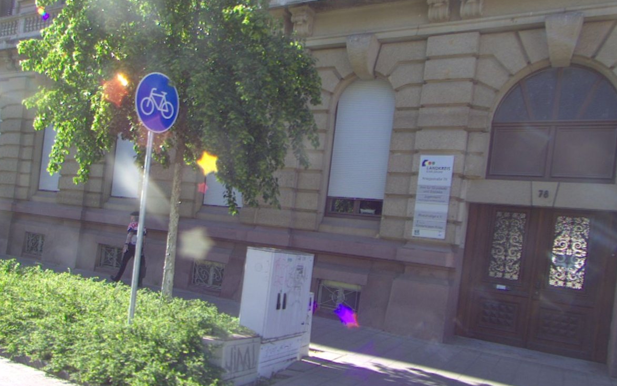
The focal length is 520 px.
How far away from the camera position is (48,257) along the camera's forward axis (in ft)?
47.9

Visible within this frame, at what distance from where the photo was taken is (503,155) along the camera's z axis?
10.00m

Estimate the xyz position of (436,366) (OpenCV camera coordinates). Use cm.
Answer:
(183, 240, 747)

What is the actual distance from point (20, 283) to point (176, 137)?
3322mm

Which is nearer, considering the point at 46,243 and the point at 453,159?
the point at 453,159

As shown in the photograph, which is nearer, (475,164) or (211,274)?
(475,164)

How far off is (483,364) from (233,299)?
5592mm

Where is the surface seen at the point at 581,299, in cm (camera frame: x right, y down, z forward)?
(465, 178, 928)

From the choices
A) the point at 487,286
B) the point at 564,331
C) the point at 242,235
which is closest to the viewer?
the point at 564,331

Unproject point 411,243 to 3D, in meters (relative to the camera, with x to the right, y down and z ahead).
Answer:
(1.93, 0.94, 10.03)

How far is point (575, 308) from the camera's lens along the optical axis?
9299 mm

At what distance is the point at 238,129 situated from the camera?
18.7ft

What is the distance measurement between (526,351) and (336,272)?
3670mm

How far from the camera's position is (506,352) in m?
9.15

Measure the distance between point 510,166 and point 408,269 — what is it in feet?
8.28

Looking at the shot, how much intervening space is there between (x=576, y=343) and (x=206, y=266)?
25.3ft

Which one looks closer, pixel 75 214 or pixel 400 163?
pixel 400 163

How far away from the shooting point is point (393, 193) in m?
10.4

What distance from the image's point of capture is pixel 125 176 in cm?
1420

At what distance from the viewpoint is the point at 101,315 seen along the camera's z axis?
606cm

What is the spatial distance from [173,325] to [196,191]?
7066 millimetres

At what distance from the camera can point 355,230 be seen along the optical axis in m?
10.8

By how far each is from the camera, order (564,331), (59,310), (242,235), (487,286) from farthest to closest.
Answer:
1. (242,235)
2. (487,286)
3. (564,331)
4. (59,310)
